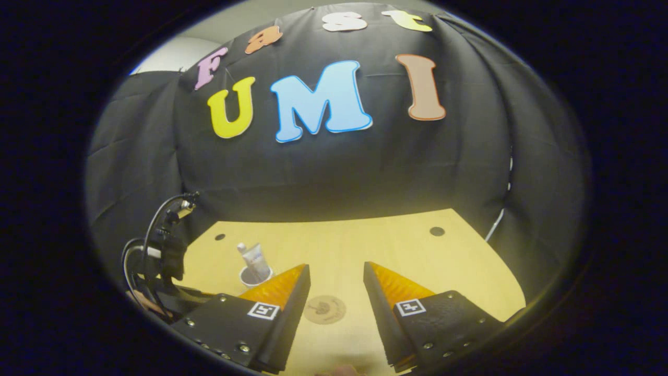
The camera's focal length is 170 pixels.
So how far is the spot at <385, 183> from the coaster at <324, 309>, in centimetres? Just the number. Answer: 47.4
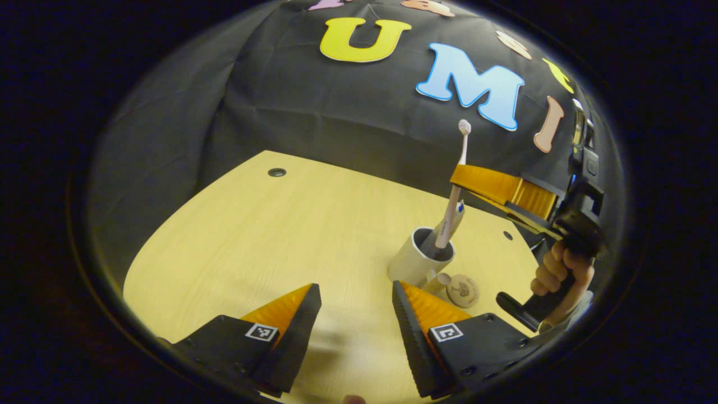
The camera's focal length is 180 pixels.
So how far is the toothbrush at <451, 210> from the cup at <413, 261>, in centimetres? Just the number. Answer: 10.5
